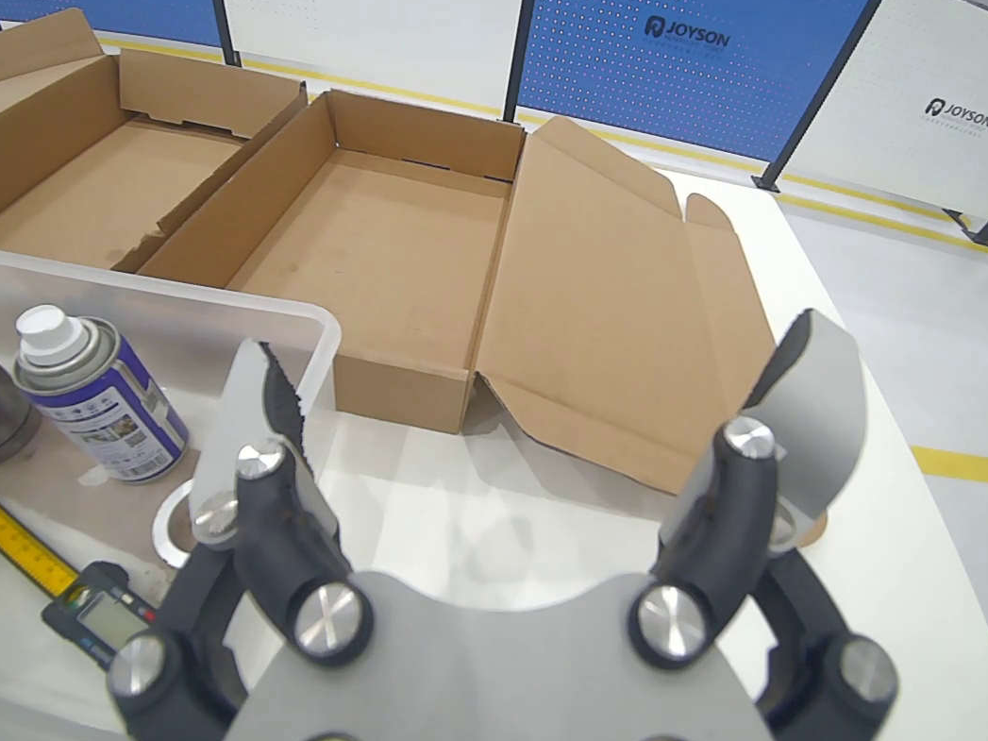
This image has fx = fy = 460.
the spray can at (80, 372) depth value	182 mm
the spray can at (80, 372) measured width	43 mm
